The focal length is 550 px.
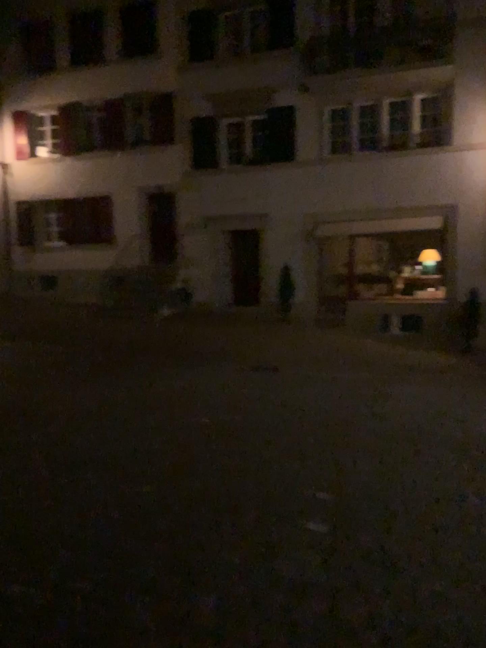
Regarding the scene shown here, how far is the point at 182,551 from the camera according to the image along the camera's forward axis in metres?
2.96

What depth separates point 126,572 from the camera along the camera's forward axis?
2.74m

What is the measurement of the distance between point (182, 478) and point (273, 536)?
39.6 inches

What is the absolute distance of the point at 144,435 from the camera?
15.8ft

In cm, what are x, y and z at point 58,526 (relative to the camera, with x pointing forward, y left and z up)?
(317, 107, -122)

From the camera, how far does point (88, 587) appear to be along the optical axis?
2.61 metres

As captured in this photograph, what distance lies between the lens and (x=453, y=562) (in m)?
3.02

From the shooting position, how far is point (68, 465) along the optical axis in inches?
159

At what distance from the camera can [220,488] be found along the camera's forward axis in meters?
3.83

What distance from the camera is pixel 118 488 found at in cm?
372

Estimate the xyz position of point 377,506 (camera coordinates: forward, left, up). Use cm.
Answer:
(367, -91, -127)

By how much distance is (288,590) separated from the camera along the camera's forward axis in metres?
2.66

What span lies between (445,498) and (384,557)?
1.06m

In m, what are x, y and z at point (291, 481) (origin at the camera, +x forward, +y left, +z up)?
(4.03, -0.36, -1.21)
